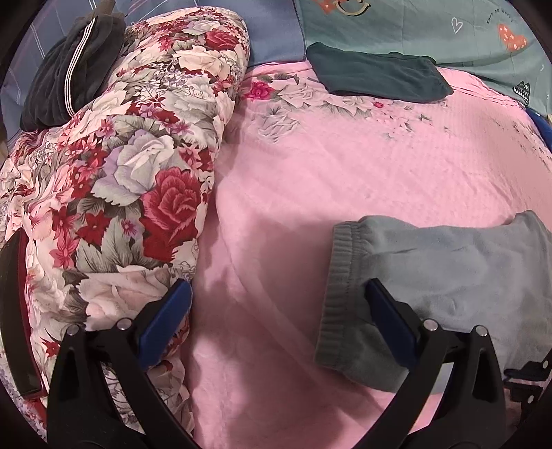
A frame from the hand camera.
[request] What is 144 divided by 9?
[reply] 16
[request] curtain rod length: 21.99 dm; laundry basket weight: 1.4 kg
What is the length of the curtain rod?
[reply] 21.99 dm
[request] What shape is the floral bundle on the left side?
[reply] Long and rounded, like a roll
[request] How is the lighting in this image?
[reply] The scene is brightly lit, with soft shadows on the pink fabric.
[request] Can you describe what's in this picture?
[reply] Two dark grippers with blue tips reach over a pink bed, one by a rolled floral quilt and the other by a grey piece of clothing, with a folded dark cloth further back.
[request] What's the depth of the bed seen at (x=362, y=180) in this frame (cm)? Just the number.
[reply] 19.6
